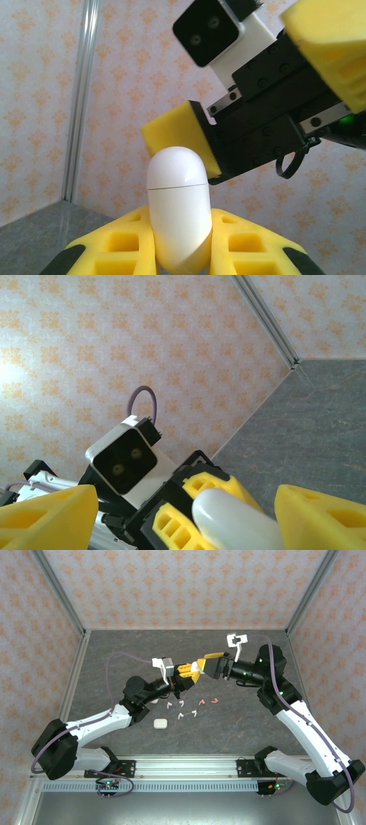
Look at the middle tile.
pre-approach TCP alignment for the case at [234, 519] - Right by 0.023 m / down by 0.018 m
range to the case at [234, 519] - 0.103 m
